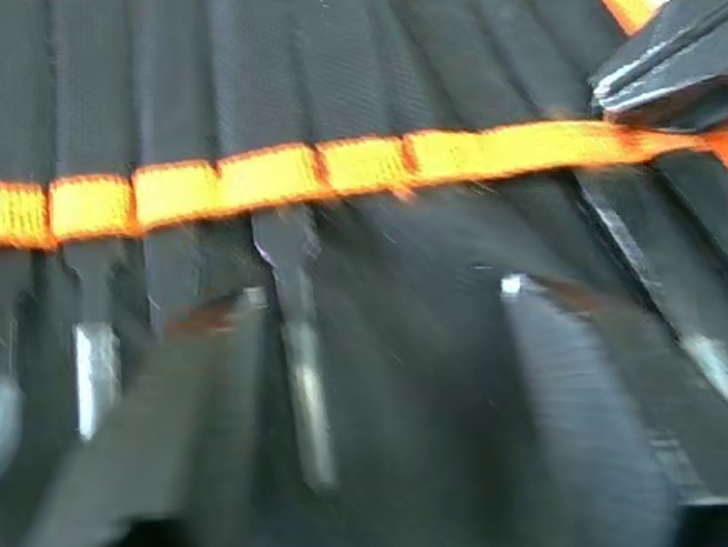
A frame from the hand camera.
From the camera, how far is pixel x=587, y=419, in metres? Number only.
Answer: 0.079
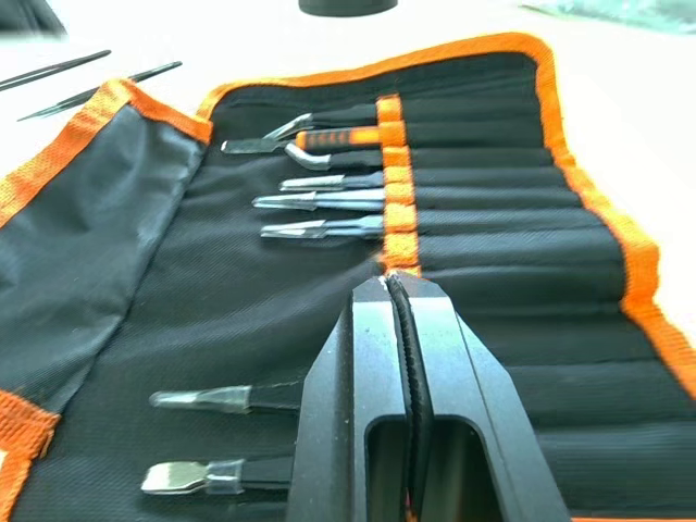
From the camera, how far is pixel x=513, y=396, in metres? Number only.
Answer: 0.063
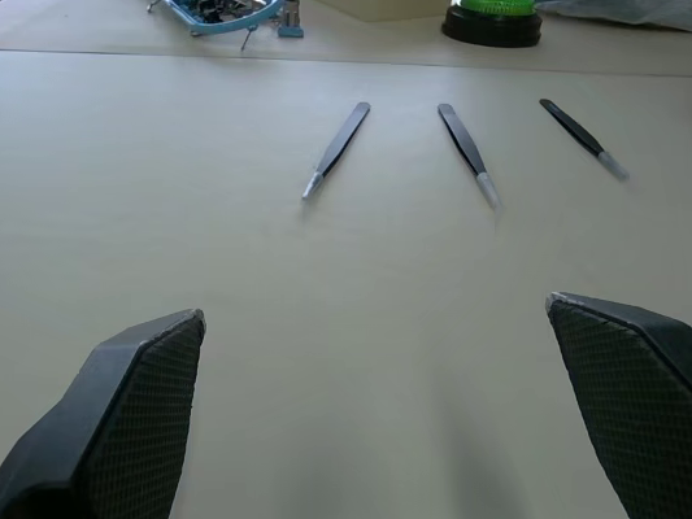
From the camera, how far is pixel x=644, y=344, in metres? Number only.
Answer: 0.073
